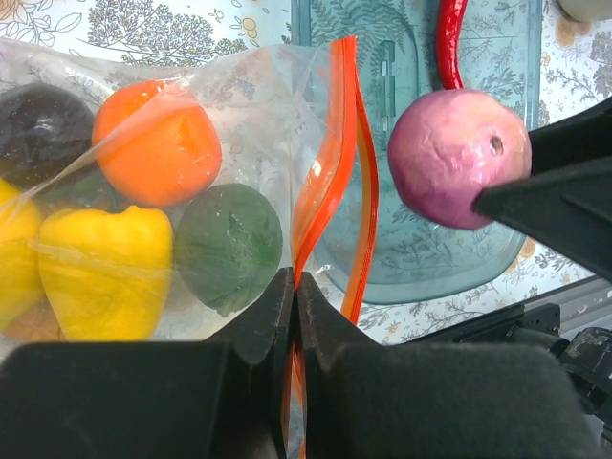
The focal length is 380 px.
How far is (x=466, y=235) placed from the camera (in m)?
0.44

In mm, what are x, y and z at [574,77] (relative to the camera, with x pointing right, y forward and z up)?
(371, 498, 208)

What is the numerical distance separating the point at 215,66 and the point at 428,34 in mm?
233

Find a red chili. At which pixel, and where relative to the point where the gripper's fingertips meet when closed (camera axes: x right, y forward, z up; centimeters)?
(448, 39), offset (15.2, 22.1, 21.1)

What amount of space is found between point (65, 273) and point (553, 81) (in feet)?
1.90

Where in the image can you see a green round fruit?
(228, 247)

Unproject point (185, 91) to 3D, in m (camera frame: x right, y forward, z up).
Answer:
(-0.087, 0.288, 0.109)

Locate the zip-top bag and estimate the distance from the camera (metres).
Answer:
(244, 106), 0.315 metres

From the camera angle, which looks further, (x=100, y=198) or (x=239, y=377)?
(x=100, y=198)

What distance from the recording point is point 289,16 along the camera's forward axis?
0.32m

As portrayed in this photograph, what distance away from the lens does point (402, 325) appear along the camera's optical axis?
41.2 cm

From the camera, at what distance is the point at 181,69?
292 millimetres

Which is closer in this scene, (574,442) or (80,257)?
(574,442)

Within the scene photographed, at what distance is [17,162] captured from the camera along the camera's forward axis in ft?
0.73

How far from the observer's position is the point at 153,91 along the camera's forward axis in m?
0.23

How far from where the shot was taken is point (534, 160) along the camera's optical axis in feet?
0.74

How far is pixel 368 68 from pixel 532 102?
0.817ft

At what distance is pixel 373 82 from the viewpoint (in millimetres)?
366

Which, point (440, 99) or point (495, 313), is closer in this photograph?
point (440, 99)

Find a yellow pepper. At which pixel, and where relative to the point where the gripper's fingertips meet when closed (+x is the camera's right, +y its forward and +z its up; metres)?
[106,273], offset (-0.107, 0.061, -0.005)

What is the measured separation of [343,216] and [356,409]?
0.34 m
